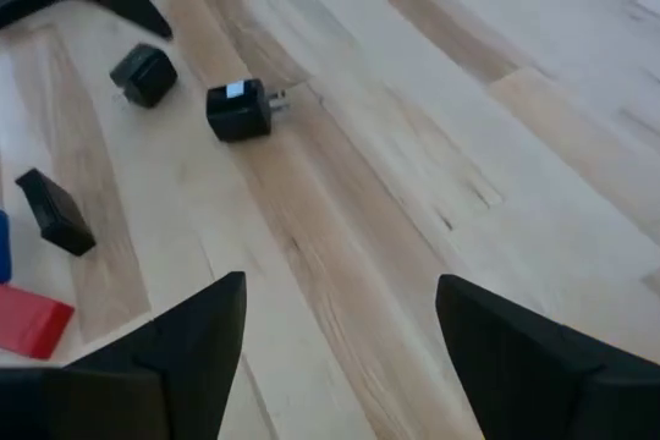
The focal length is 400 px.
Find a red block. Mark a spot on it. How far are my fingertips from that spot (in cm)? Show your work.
Where the fingertips would meet: pixel (344, 290), depth ~ 10.9 cm
Red block: pixel (16, 319), depth ~ 24.1 cm
Ahead = object depth - fingertip depth = 24.1 - 10.9 = 13.2 cm
Right of the fingertips ~ -18.7 cm
Down from the fingertips ~ 4.1 cm
Distance = sqrt(ahead**2 + right**2 + down**2) = sqrt(13.2**2 + (-18.7)**2 + 4.1**2) = 23.3 cm
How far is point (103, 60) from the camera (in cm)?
37.5
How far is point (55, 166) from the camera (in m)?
0.320
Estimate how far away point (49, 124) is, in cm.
34.6
